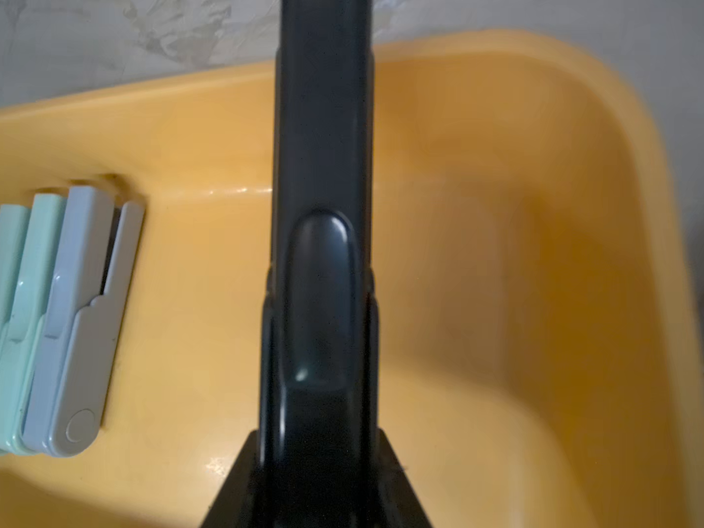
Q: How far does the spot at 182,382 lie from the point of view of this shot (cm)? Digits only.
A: 18.3
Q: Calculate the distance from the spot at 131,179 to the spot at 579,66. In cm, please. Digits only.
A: 22.6
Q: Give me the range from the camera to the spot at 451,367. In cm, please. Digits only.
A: 16.8
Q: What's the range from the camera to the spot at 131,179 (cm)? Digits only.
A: 19.6
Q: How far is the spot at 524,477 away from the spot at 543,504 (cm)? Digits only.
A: 1.2
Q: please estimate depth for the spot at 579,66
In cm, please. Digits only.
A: 11.8
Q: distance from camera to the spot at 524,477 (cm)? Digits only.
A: 15.7
